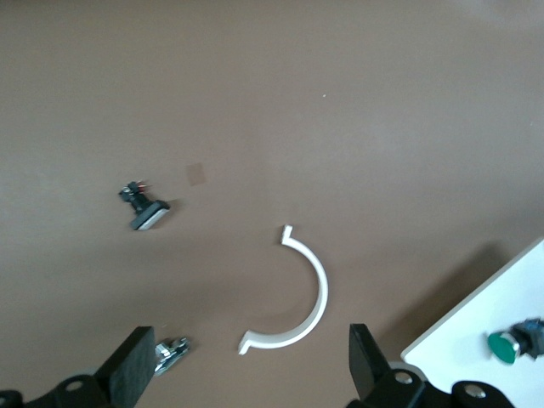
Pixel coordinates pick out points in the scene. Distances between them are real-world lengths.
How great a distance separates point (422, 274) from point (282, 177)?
0.260 m

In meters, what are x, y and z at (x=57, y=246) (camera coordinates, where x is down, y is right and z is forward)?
(0.054, -0.304, 0.457)

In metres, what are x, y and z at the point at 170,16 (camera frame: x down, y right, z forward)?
(-0.264, -0.144, 0.451)

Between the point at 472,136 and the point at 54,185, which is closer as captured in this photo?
the point at 54,185

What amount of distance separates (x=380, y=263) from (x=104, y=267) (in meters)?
0.400

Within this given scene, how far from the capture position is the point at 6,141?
444mm

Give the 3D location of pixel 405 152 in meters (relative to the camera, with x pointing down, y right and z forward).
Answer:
(-0.082, 0.194, 0.487)

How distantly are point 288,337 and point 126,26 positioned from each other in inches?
19.34

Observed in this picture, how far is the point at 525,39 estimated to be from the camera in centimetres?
49.0

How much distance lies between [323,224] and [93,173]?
0.332m

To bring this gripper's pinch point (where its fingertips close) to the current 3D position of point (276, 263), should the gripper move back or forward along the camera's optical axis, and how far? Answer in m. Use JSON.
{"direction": "forward", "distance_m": 0.317}

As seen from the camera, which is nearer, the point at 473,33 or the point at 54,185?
the point at 54,185

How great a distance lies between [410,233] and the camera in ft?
1.621

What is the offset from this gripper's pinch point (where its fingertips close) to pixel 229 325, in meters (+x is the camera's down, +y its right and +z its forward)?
(0.110, -0.055, 0.317)

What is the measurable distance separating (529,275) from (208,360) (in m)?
0.465

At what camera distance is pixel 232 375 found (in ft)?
1.592

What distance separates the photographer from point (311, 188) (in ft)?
1.572

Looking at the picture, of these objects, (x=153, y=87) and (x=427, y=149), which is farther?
(x=427, y=149)

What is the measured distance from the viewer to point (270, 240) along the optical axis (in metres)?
0.479

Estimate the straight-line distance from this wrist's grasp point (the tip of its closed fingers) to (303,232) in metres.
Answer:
0.323

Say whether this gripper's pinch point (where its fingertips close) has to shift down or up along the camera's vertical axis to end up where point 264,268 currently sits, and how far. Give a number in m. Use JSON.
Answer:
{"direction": "down", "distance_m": 0.026}

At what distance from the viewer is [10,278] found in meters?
0.454

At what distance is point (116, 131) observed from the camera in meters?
0.454

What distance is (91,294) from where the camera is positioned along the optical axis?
1.522 ft

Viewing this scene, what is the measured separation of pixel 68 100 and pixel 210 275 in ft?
1.021
